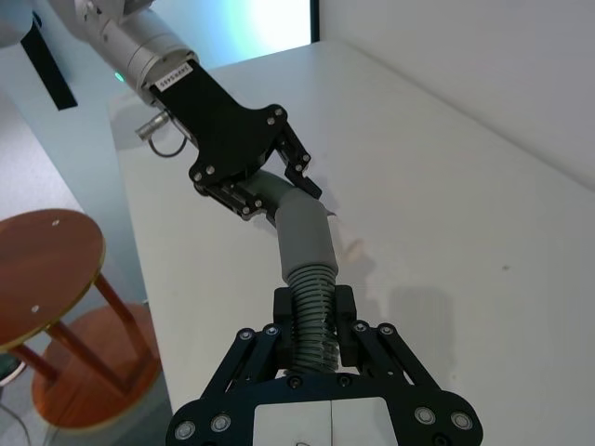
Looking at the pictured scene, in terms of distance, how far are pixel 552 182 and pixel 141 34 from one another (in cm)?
49.6

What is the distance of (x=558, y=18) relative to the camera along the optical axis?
0.410 metres

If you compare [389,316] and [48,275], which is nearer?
[389,316]

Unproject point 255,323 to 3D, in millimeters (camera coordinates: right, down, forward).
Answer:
(-43, 98, 355)

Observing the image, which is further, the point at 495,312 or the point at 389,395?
the point at 495,312

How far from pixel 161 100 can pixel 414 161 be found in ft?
1.214

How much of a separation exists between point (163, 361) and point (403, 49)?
2.059 feet

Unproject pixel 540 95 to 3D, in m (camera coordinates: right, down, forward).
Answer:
(0.313, -0.166, 0.468)

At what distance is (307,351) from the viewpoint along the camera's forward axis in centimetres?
15.4

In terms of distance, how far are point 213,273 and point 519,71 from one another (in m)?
0.470

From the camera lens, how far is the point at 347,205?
1.549 feet

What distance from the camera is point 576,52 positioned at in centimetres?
41.1

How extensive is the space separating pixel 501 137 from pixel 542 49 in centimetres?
12.8

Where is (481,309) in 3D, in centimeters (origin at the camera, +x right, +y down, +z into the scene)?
(17.5, 8.4, 34.9)

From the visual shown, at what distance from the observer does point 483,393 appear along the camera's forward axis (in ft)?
0.955

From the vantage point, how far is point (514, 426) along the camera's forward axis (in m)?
0.271

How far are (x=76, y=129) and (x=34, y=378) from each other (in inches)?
29.50

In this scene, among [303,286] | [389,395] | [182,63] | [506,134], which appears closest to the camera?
[389,395]

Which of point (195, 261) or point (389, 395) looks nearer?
point (389, 395)

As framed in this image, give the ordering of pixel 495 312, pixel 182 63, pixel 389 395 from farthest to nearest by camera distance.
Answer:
pixel 495 312 → pixel 182 63 → pixel 389 395

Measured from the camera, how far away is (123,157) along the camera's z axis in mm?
574

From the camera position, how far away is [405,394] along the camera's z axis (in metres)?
0.108

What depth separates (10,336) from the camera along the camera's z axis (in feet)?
2.291
